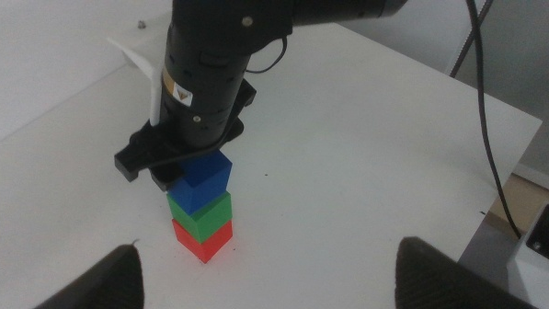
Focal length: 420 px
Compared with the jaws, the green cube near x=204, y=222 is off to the left.
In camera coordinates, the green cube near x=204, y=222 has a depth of 17.5 inches.
